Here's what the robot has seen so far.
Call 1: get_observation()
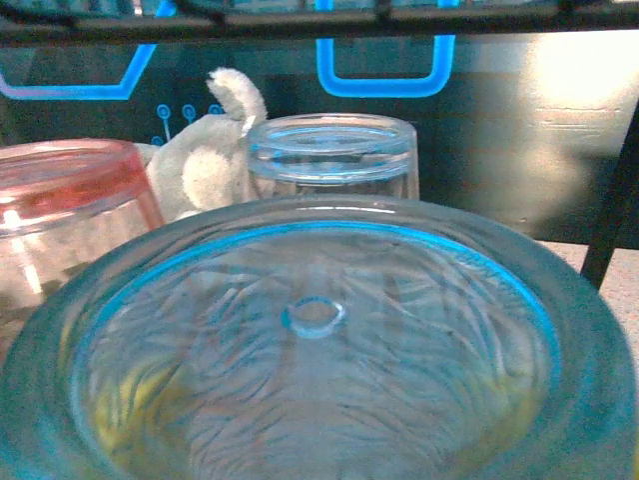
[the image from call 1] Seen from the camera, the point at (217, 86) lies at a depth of 14.2 in.
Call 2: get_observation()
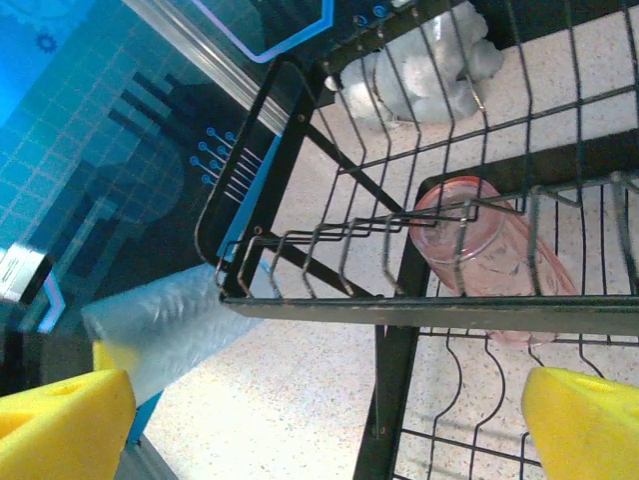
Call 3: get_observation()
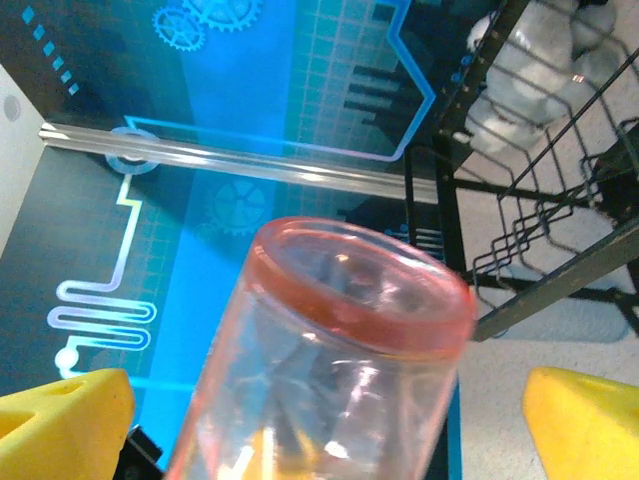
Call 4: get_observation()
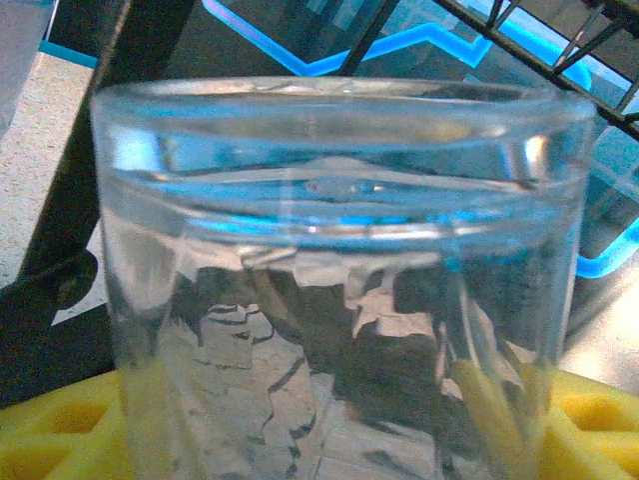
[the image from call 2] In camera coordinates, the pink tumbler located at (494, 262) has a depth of 9.6 in.
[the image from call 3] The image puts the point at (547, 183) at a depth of 22.5 in.
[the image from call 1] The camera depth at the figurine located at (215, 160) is 13.8 in.
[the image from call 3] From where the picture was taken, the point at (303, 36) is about 23.9 in away.
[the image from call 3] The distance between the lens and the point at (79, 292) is 30.7 in.
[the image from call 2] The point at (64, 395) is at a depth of 3.0 in.
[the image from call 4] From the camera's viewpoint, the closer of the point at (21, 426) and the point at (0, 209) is the point at (21, 426).
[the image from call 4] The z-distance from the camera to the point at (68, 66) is 18.7 in.
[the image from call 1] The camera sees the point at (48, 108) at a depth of 20.9 in.
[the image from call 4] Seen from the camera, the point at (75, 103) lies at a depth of 15.8 in.
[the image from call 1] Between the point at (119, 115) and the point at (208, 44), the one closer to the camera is the point at (208, 44).
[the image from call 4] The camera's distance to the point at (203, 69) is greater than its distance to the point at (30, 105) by 8.2 in.
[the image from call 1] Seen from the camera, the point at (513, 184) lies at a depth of 15.5 in.
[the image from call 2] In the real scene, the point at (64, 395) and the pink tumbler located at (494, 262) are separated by 9.2 in, point to point.
